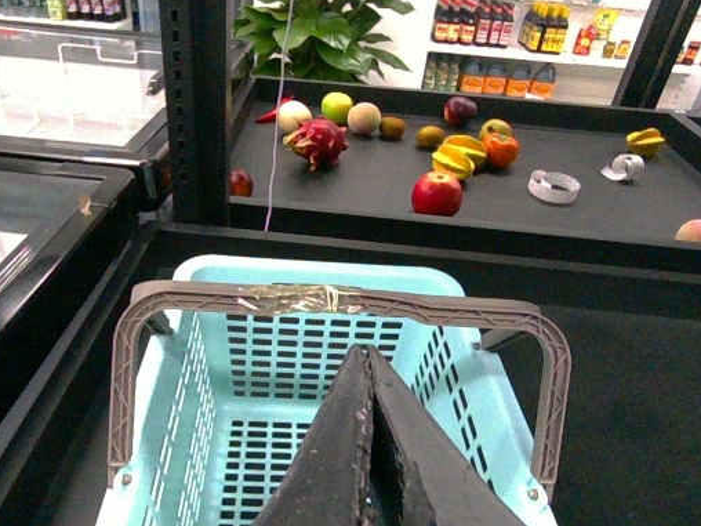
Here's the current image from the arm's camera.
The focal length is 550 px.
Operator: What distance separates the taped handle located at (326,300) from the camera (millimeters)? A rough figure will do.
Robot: 337 millimeters
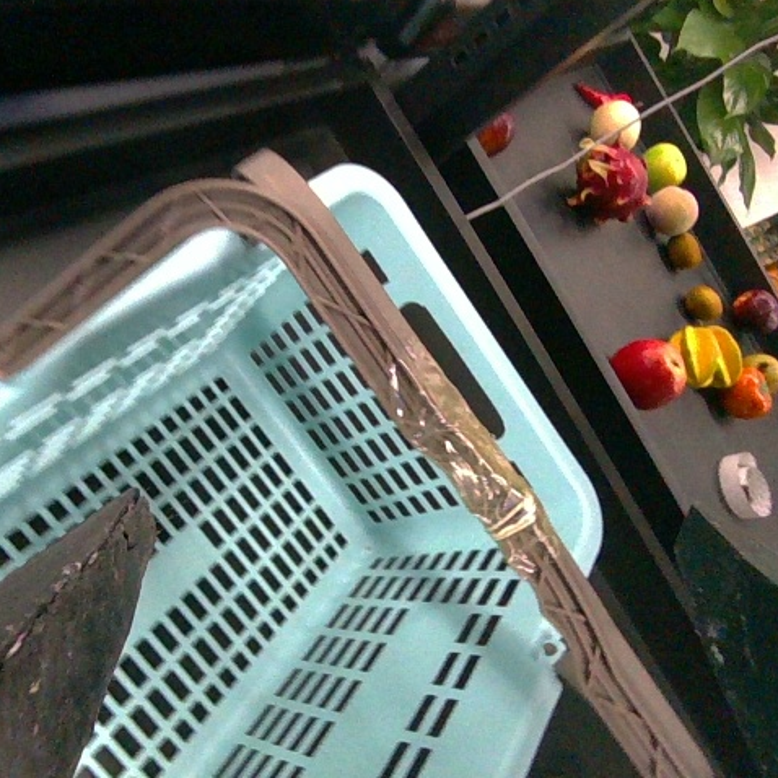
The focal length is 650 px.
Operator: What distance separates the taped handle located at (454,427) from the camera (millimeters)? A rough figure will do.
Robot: 179 millimeters
